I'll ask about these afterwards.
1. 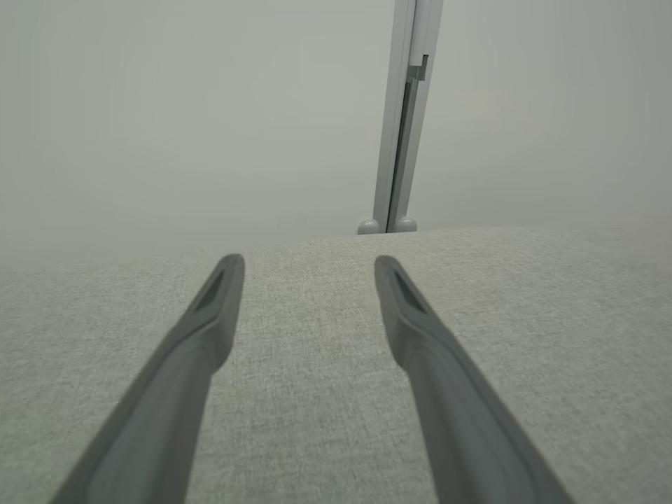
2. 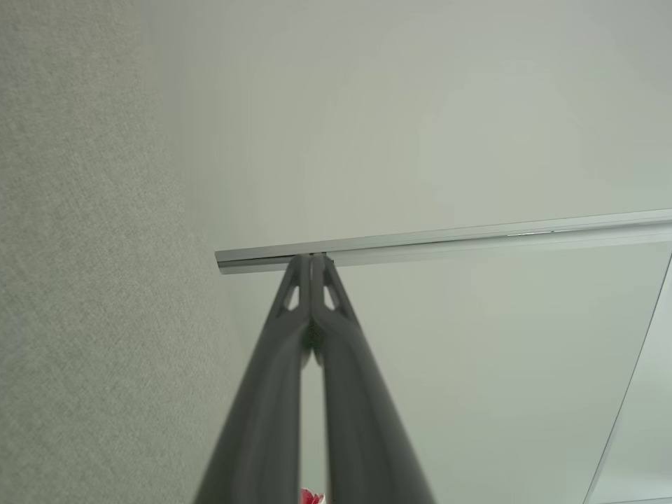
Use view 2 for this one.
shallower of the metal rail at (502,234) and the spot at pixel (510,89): The spot at pixel (510,89).
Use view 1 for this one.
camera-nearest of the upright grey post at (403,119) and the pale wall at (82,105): The pale wall.
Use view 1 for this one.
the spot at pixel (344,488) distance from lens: 4.6 inches.
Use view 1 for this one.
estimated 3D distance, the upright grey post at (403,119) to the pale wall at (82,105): 18.2 inches.
